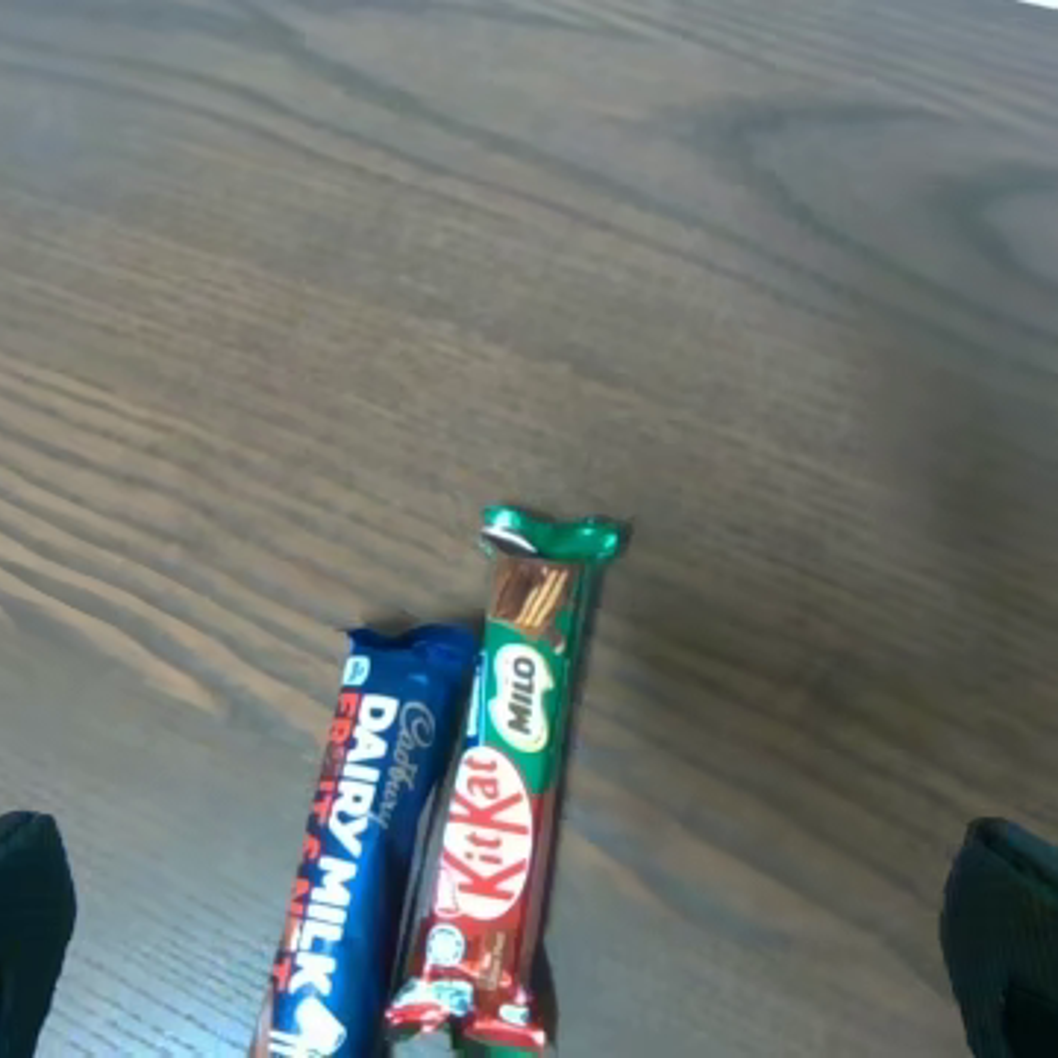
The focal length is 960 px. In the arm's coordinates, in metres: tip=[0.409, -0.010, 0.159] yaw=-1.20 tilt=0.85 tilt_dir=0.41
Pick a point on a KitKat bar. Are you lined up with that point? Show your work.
KitKat bar: pixel (486, 868)
Spot straight below the gripper: (520, 904)
Offset right in the picture ≈ -0.008 m
Offset up in the picture ≈ 0.008 m
Picture right, in the arm's axes = (cos(yaw), sin(yaw)) = (cos(-1.20), sin(-1.20)) = (0.362, -0.932)
Picture up, in the arm's axes = (-sin(yaw), cos(yaw)) = (0.932, 0.362)
Move = offset right · picture right + offset up · picture up = -0.008 · (0.362, -0.932) + 0.008 · (0.932, 0.362) = (0.005, 0.010) m
Target = tip + move = (0.409, -0.010) + (0.005, 0.010) = (0.414, 0.000) m
Distance to move = √(0.005² + 0.010²) = 0.011 m
Lined up (within 0.02 m)? 0.011 < 0.02, so yes
